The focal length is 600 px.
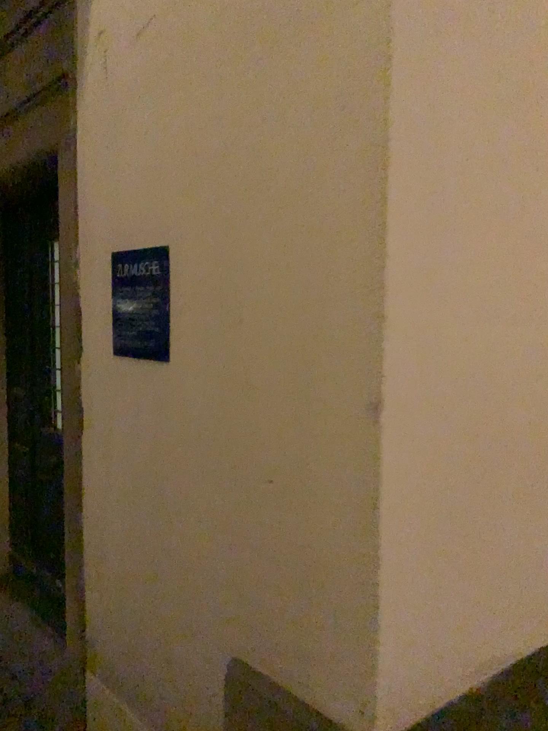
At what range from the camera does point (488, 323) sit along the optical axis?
1174 mm

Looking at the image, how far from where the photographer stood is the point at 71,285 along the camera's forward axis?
1890 mm

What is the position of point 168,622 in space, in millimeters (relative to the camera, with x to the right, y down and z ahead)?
(-266, 674, 1531)

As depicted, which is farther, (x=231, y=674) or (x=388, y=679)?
(x=231, y=674)

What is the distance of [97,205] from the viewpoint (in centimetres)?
173

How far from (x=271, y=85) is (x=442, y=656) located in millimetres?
1150

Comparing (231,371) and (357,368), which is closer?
(357,368)

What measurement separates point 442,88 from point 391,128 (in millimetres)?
146

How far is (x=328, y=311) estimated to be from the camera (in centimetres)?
108

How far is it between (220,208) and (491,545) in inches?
35.7

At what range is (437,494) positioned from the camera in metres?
1.11

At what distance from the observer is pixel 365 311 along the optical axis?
102cm

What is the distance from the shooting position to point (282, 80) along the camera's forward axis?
3.73 feet

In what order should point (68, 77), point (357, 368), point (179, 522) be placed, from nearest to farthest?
point (357, 368) → point (179, 522) → point (68, 77)

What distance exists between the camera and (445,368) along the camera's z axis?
3.61ft

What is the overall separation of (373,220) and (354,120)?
177mm

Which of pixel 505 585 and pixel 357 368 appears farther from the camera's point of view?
pixel 505 585

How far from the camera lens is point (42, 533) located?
306 centimetres

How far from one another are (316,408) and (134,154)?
0.87m

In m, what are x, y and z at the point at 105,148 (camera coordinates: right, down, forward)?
(-0.46, -0.58, 1.67)

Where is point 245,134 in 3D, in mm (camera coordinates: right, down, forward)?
(-55, -452, 1219)

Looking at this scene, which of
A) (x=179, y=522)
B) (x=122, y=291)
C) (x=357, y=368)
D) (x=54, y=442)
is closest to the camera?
(x=357, y=368)

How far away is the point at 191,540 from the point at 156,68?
3.71 ft
